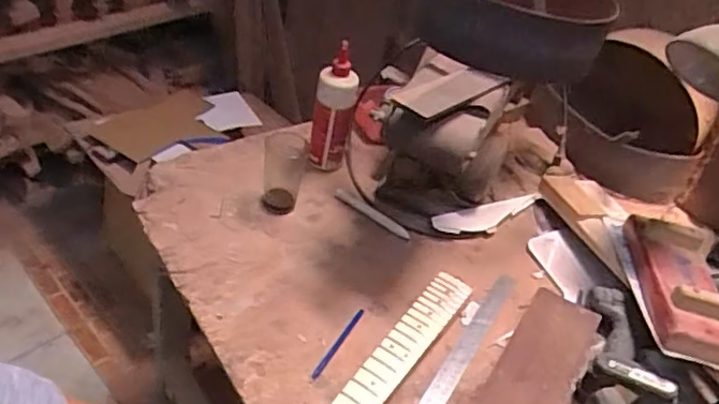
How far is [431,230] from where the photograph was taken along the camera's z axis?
1053 mm

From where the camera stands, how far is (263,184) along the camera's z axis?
1.05 m

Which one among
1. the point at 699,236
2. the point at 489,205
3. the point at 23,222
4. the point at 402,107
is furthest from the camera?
the point at 23,222

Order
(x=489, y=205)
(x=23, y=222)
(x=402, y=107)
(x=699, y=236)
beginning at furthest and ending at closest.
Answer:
(x=23, y=222), (x=489, y=205), (x=699, y=236), (x=402, y=107)

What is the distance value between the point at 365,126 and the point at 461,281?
40.9cm

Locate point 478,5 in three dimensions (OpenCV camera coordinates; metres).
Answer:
(0.166, -0.275, 0.889)

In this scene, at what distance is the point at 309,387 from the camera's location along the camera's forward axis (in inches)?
31.54

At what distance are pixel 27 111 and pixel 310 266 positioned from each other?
1169 mm

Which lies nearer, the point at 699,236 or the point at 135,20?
the point at 699,236

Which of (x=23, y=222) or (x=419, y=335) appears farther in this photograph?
(x=23, y=222)

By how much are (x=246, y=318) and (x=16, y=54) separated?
1.24 meters

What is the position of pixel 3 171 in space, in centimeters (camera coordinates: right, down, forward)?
(-107.4, -9.0, 186.8)

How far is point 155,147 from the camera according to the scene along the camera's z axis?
1721mm

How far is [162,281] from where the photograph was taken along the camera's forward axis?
5.559 feet

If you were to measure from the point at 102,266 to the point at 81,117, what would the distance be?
42.5 cm

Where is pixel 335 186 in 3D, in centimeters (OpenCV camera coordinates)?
(-4.2, -2.6, 109.5)

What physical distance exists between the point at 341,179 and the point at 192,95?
905 mm

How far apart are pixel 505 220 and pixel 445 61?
31.3cm

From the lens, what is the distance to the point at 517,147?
127.3 centimetres

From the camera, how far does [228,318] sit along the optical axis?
860mm

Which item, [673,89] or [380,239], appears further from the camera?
[673,89]

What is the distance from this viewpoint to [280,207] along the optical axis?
1.05 metres

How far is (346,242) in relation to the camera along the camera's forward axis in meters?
1.01
